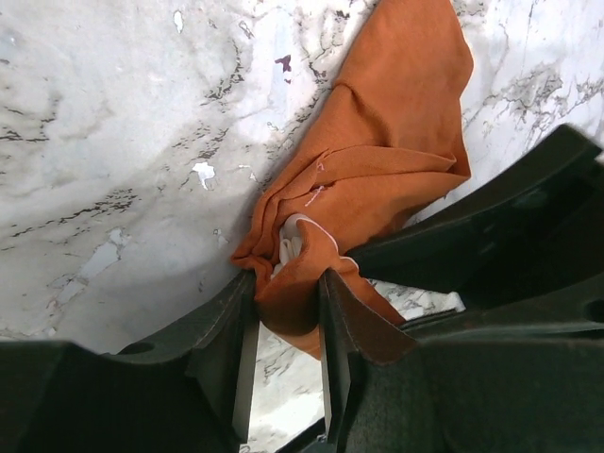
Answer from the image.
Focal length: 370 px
depth from camera for the spot at 163,87
Answer: About 4.1 inches.
Which sits further from the lens, the spot at 242,191 or the spot at 197,18?
Answer: The spot at 242,191.
Find the real distance, not the image one, between the spot at 55,281 and the spot at 363,337.
Answer: About 3.5 inches.
Using depth, how far is the spot at 101,159 from the spot at 163,87?
Answer: About 1.0 inches.
How far is the spot at 101,159 from me, looking through this camera?
Answer: About 4.0 inches.
Distance between the spot at 590,272 and the spot at 242,191 please
Answer: About 5.6 inches.
how far away is the spot at 363,337 from the camera in this shot
Answer: About 3.1 inches.
